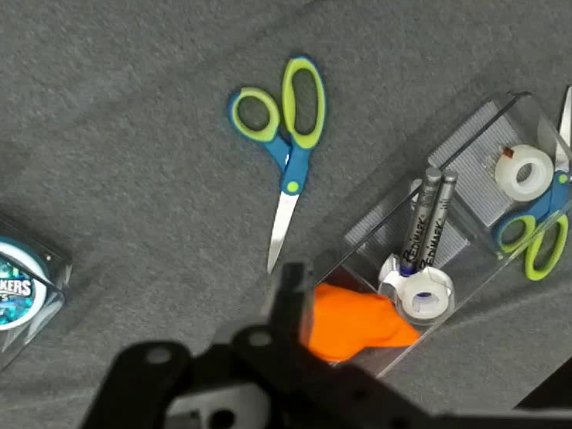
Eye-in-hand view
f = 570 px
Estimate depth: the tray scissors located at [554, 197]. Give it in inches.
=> 21.0 in.
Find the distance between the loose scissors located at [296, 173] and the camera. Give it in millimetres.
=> 520 mm.
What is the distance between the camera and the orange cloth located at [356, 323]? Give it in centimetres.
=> 50.5 cm.
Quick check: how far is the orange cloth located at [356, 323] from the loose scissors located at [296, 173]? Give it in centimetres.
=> 14.7 cm.
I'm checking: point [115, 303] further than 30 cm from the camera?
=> Yes.
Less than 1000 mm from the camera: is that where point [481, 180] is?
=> Yes.
